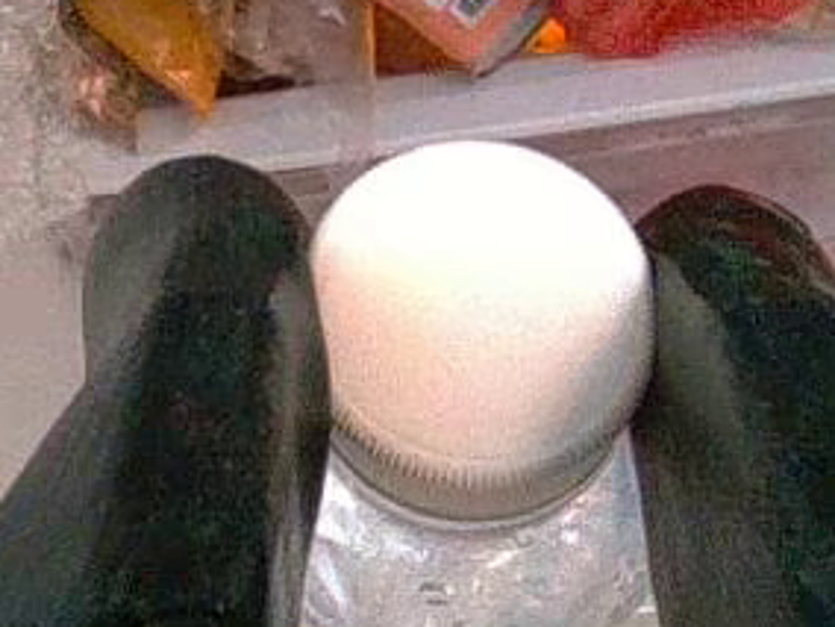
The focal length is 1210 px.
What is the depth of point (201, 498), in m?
0.061
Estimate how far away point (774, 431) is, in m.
0.068
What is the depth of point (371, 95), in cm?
47.5
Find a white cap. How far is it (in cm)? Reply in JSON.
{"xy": [483, 281], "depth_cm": 8.9}
